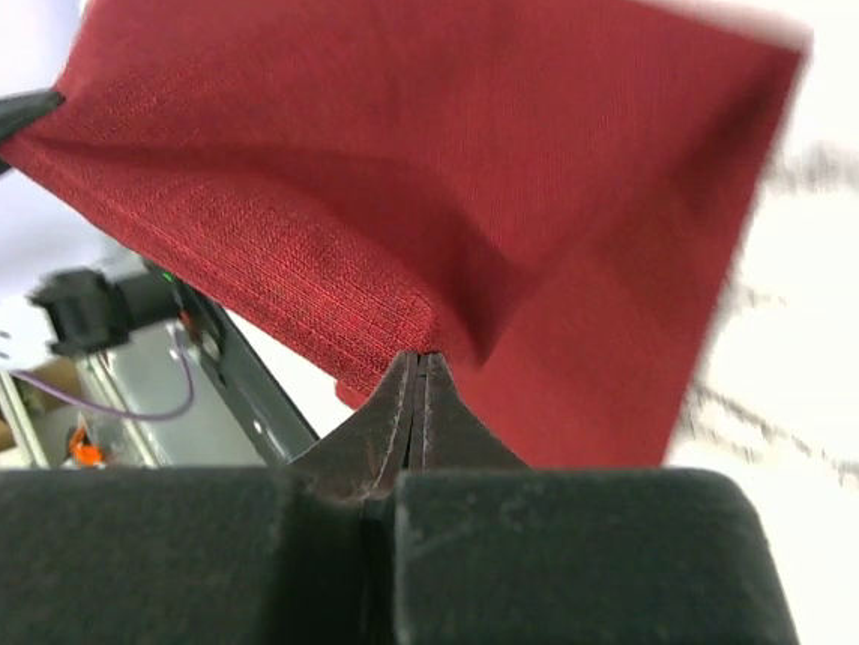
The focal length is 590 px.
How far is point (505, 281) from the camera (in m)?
0.18
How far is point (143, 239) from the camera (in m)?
0.16
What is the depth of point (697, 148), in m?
0.20
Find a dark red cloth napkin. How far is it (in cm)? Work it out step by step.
Pixel: (490, 164)
Edges: (73, 51), (722, 278)
Apparent size = √((722 - 73)² + (278 - 51)²) = 688 px
Actual size ≈ 23.8 cm
Depth = focal length × actual size / apparent size = 590 × 23.8 / 688 = 20.4 cm
